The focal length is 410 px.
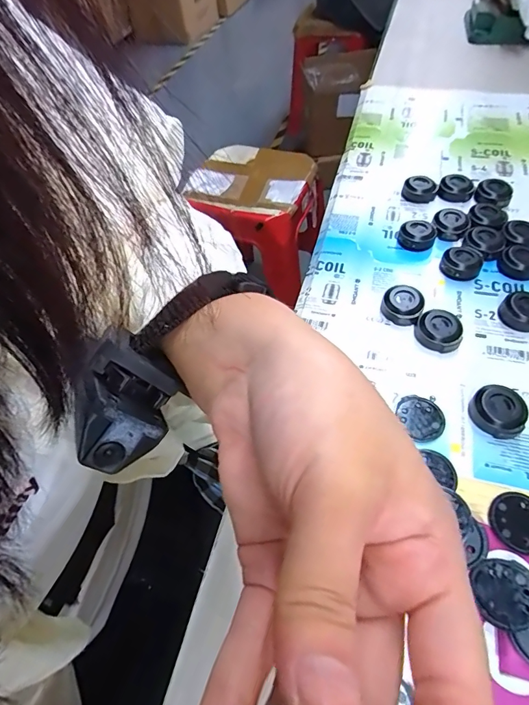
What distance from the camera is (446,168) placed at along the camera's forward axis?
416 millimetres

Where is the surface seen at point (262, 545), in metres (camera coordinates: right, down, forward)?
(-0.001, 0.058, 0.126)

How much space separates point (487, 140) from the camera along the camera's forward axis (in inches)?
16.71

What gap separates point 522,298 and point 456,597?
9.80 inches

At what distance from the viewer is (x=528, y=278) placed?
1.011 ft

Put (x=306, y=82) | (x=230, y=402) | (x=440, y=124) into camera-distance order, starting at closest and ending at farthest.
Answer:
(x=230, y=402), (x=440, y=124), (x=306, y=82)

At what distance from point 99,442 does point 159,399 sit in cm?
2.8

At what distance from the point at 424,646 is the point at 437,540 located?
0.02m

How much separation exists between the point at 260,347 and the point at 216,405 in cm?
2.5

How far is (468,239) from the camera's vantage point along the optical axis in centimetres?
33.0

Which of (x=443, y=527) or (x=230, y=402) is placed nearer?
(x=443, y=527)

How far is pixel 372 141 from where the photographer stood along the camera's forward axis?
1.460 feet

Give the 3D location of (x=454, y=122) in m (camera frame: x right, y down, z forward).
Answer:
(0.215, -0.260, 0.452)

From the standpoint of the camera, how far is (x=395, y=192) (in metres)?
0.38

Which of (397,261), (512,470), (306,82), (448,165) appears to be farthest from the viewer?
(306,82)

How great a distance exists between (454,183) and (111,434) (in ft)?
1.20

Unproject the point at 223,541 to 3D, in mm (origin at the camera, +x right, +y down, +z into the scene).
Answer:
(-22, 101, 223)

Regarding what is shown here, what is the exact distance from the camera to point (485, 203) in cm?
35.1

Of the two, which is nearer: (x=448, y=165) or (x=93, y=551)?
(x=93, y=551)

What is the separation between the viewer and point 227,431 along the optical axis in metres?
0.13

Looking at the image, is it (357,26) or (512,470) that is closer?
(512,470)

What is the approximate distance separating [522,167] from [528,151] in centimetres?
3.8

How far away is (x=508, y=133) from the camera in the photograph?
0.43 m
